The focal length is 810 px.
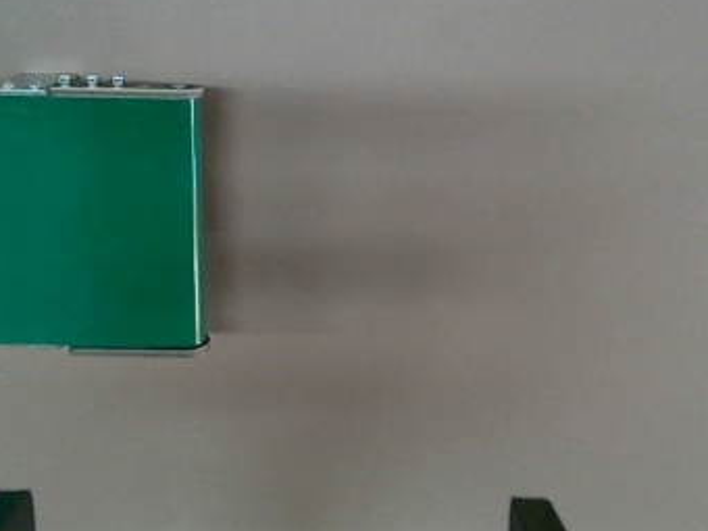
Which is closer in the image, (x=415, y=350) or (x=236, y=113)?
(x=236, y=113)

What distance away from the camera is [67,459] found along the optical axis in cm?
59.2

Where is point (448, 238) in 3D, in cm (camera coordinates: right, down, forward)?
(6.3, -1.9, 54.1)

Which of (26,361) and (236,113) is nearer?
(236,113)

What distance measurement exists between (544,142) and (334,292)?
0.561ft

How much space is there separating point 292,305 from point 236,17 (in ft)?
0.637

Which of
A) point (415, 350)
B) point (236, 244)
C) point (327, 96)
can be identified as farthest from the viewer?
point (415, 350)

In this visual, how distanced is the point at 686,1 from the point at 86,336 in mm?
417

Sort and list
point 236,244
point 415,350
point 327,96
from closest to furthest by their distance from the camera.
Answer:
point 327,96
point 236,244
point 415,350

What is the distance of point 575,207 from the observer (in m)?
0.537

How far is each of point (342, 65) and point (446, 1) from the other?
7.4 cm

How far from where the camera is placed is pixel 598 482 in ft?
2.033

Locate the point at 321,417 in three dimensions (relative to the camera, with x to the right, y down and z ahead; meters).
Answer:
(-0.024, 0.109, 0.588)

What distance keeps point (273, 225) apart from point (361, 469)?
201mm

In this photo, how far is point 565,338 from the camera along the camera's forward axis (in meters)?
0.573

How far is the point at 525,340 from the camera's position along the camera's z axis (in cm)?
57.2

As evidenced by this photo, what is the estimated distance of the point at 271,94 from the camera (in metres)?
0.501

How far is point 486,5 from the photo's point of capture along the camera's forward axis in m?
0.487

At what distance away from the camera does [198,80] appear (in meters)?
0.495

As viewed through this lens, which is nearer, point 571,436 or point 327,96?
point 327,96

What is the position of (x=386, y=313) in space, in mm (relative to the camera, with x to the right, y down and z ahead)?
(22, 32, 560)

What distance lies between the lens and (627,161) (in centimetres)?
52.7

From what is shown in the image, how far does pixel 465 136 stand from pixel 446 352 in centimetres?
15.5
